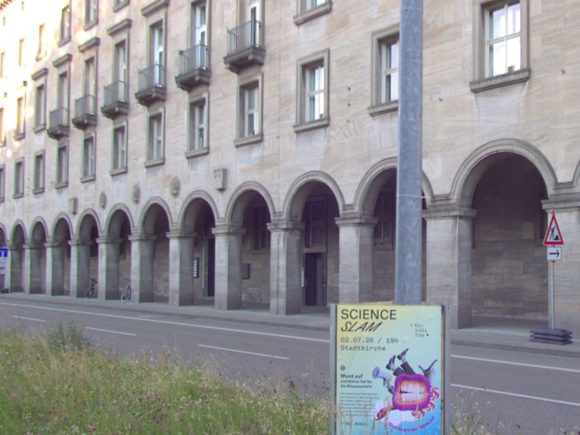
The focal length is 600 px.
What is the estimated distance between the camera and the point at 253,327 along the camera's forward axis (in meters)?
19.4

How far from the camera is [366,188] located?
19090 mm

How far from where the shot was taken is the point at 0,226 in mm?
45848

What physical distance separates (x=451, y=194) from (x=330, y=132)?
5.48 meters

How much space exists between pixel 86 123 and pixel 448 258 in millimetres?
24228

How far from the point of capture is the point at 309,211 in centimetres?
2643

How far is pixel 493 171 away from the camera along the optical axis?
1936 centimetres

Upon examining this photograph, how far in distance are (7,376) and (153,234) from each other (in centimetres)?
2310

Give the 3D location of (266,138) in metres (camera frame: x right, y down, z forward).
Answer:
(-0.80, -2.85, 23.14)

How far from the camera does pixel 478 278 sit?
63.9ft

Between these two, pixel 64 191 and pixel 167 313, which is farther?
pixel 64 191

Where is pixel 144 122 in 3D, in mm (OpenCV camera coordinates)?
(-6827, -4350, 30516)

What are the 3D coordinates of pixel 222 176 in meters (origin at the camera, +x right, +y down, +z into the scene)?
(-2.62, -1.60, 25.01)

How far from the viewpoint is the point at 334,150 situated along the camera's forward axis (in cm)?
2030

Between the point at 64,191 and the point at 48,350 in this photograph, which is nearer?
the point at 48,350

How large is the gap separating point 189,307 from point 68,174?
556 inches

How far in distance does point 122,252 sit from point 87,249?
330 centimetres

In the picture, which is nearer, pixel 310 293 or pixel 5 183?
pixel 310 293

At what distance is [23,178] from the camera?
4289 centimetres

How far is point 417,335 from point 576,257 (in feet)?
14.7

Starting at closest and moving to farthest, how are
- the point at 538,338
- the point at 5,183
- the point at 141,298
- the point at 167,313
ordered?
the point at 538,338
the point at 167,313
the point at 141,298
the point at 5,183

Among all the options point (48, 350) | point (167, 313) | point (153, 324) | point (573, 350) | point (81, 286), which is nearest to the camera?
point (48, 350)

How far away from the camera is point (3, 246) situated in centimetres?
4756
